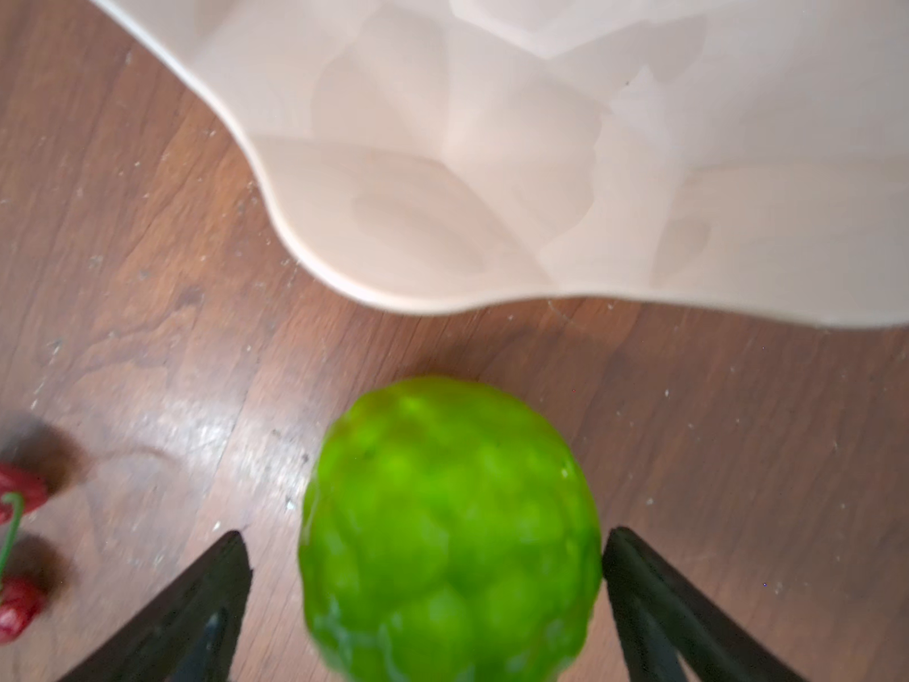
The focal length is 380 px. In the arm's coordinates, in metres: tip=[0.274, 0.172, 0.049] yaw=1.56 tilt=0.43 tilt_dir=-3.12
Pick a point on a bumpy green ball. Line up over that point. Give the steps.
Bumpy green ball: pixel (452, 518)
Spot straight below the gripper: (422, 551)
Gap right in the picture ≈ 0.006 m
Gap up in the picture ≈ 0.019 m
Picture right, in the arm's axes = (cos(yaw), sin(yaw)) = (cos(1.56), sin(1.56)) = (0.011, 1.000)
Picture up, in the arm's axes = (-sin(yaw), cos(yaw)) = (-1.000, 0.011)
Move = gap right × picture right + gap up × picture up = 0.006 × (0.011, 1.000) + 0.019 × (-1.000, 0.011) = (-0.019, 0.006) m
New position = tip + move = (0.274, 0.172) + (-0.019, 0.006) = (0.255, 0.178) m
Length of the move = √((-0.019)² + 0.006²) = 0.01992 m
Lined up already (within 0.02 m)? 0.01992 < 0.02, so yes
